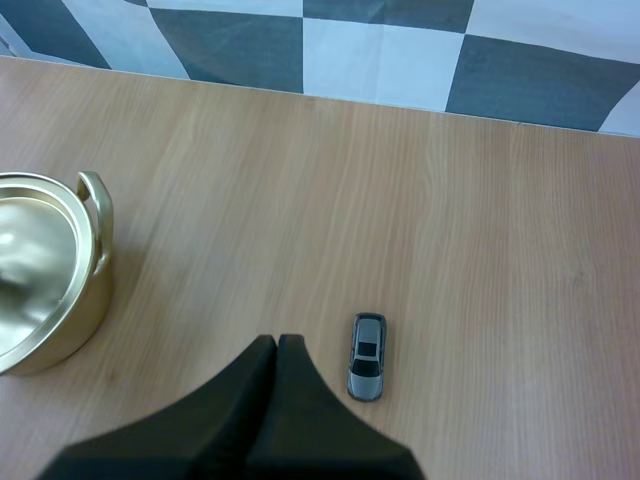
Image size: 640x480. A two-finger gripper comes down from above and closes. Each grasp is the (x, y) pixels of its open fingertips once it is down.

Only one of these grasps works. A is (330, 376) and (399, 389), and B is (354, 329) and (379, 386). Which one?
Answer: A

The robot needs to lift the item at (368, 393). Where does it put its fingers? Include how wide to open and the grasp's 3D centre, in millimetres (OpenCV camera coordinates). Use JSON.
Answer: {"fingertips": [[336, 353], [396, 360]], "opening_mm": 48, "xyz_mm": [35, 90, 307]}

